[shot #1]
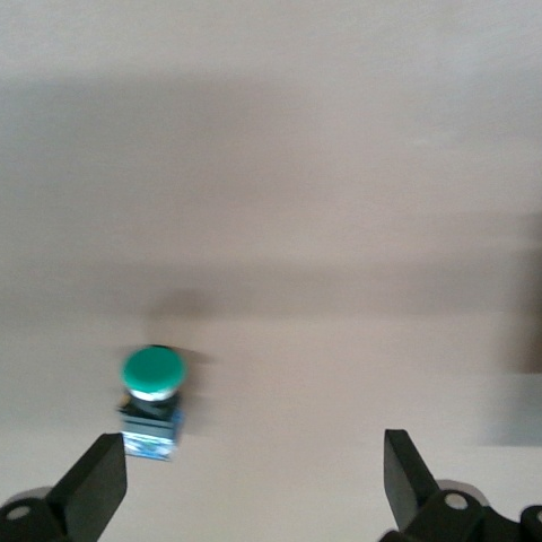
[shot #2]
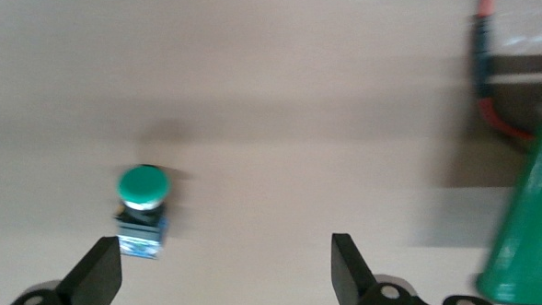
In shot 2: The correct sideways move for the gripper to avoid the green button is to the right.
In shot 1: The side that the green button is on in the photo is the left.
